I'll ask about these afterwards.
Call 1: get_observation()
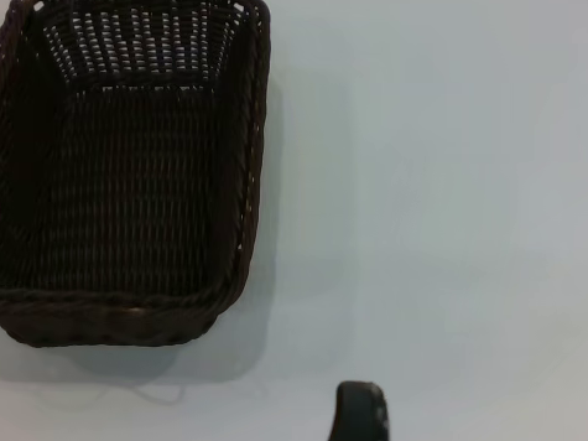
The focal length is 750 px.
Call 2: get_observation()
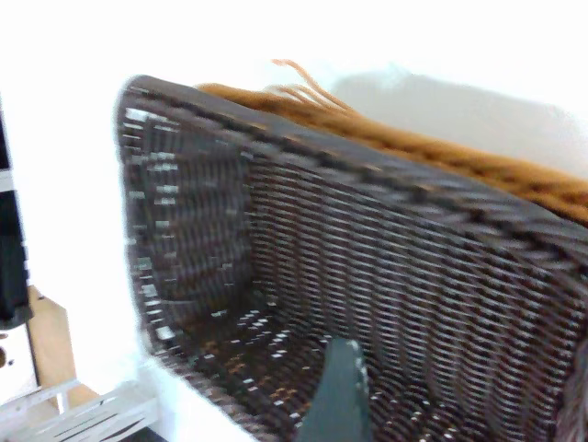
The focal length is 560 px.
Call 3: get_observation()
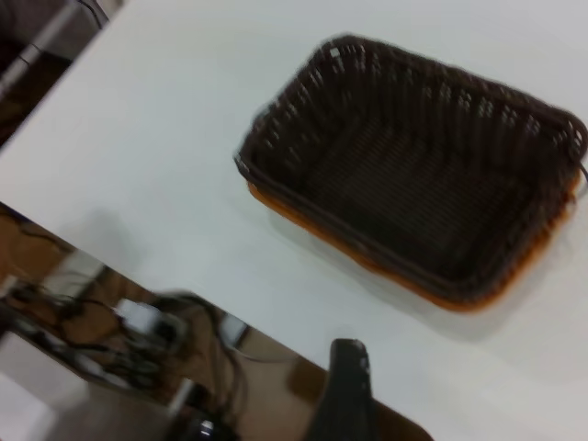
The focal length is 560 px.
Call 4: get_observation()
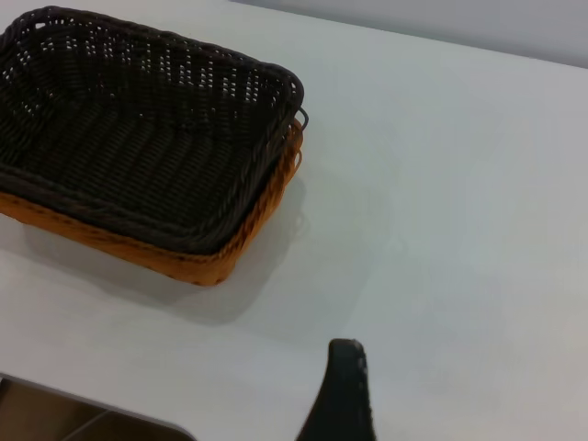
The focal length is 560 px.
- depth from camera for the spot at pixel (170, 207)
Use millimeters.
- 579 mm.
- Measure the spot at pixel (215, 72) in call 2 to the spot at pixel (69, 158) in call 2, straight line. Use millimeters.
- 330 mm.
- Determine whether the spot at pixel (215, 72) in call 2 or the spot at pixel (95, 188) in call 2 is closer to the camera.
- The spot at pixel (215, 72) in call 2.
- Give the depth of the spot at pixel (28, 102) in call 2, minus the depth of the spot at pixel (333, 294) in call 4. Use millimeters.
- 236 mm.
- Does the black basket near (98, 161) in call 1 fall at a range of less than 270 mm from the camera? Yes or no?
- No.
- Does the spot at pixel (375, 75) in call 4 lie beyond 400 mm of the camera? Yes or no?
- Yes.
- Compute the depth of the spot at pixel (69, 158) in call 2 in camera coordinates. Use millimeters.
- 736 mm.
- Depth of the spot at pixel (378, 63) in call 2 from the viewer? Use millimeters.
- 380 mm.
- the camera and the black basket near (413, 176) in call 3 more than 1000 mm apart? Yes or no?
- No.
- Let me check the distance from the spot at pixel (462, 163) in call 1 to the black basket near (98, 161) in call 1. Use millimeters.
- 299 mm.
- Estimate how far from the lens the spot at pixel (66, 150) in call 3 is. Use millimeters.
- 896 mm.
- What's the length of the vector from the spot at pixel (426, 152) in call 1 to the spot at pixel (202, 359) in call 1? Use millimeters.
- 248 mm.
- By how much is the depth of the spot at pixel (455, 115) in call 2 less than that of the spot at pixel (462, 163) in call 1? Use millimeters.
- 259 mm.
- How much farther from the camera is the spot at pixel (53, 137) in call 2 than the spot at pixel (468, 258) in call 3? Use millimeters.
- 141 mm.
